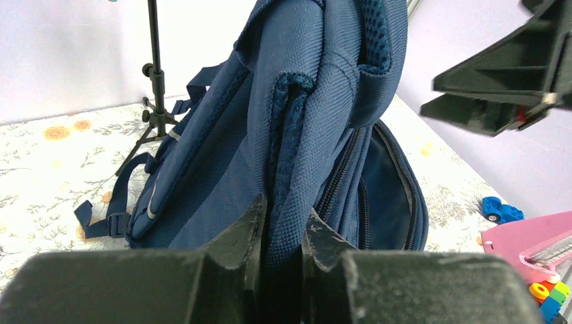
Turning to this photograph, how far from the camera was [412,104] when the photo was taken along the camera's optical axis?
0.905 meters

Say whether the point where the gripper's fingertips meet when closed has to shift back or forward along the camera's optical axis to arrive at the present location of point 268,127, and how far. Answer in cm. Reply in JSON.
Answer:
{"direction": "back", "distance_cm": 5.2}

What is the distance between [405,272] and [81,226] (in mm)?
503

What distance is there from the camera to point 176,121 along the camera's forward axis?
52.3 cm

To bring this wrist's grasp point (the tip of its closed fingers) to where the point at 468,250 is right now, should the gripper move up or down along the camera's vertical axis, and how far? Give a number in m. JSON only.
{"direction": "down", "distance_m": 0.163}

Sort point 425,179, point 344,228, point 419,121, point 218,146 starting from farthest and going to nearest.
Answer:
point 419,121 → point 425,179 → point 218,146 → point 344,228

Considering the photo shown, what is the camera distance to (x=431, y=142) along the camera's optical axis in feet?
2.675

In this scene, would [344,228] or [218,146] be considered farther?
[218,146]

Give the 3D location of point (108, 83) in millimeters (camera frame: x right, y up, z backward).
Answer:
(-328, 150, -526)

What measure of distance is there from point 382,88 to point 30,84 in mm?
572

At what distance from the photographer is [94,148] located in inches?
19.78

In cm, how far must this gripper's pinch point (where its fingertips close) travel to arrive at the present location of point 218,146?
6.3

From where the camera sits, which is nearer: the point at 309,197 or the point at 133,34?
the point at 309,197

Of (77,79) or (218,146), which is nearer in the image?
(218,146)

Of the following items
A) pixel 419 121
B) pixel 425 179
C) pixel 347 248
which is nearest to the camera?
pixel 347 248

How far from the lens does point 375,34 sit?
4.04 inches

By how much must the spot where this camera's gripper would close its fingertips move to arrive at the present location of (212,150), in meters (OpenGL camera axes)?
(-0.046, 0.028, -0.039)

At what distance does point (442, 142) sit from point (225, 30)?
2.153 feet

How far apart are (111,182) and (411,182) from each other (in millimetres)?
459

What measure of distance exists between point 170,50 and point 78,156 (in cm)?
24.8

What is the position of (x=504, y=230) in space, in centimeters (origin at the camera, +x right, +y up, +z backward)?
(45.9, -13.8, -60.5)

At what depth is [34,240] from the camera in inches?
15.53

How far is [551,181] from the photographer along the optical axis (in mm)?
690

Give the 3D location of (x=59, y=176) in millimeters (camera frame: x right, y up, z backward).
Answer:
(-363, -18, -456)

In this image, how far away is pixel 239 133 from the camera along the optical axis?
0.175 m

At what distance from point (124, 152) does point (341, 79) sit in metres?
0.521

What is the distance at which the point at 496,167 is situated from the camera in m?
0.774
